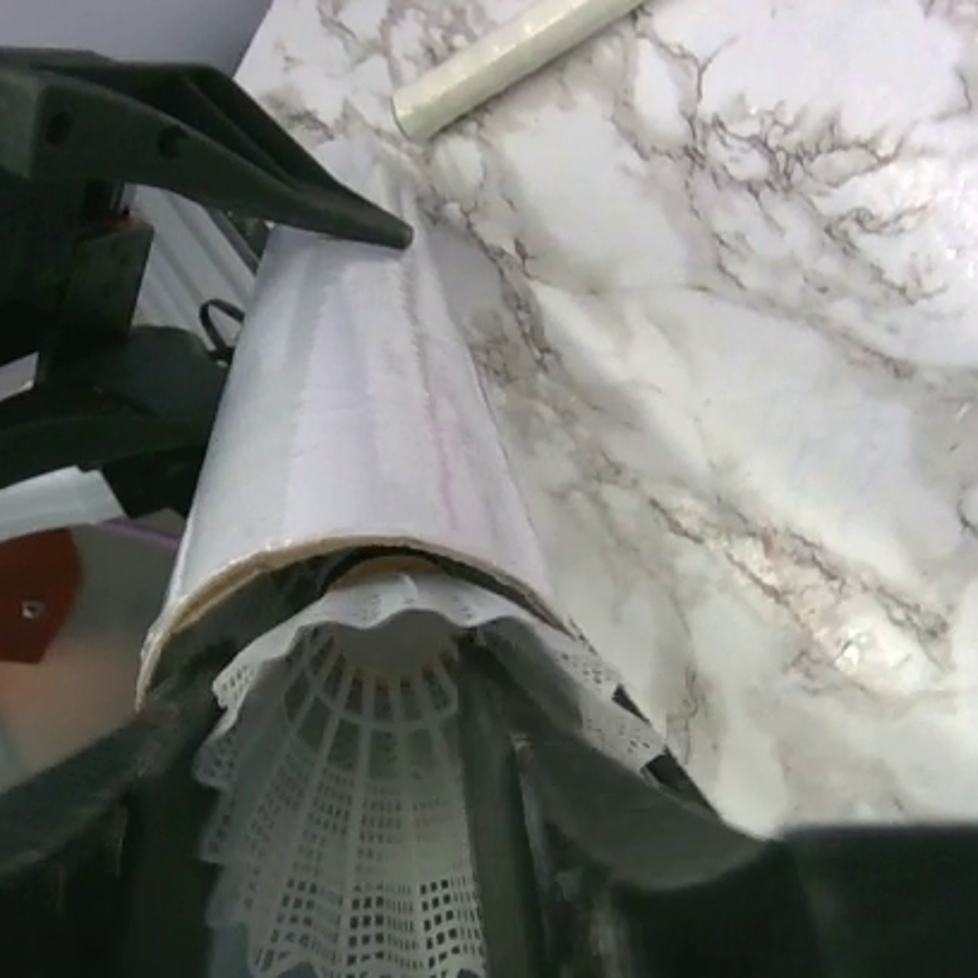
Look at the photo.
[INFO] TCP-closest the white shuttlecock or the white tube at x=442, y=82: the white shuttlecock
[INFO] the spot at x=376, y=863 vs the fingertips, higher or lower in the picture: lower
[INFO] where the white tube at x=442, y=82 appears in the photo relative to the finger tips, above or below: above
